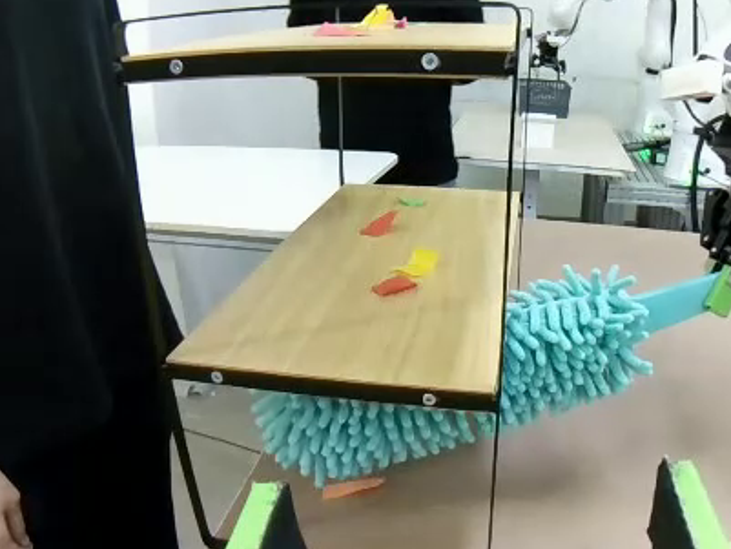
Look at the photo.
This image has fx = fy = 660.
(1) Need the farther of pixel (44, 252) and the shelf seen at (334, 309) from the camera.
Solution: Pixel (44, 252), by depth.
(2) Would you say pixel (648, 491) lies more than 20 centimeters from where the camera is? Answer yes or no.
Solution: yes
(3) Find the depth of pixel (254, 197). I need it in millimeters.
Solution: 1276 millimeters, roughly.
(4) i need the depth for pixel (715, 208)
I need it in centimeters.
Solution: Roughly 46.1 centimeters from the viewpoint.
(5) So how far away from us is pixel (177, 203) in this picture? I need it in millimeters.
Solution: It's roughly 1263 millimeters from the lens.
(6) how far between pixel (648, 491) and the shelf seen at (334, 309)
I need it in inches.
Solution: approx 11.6 inches
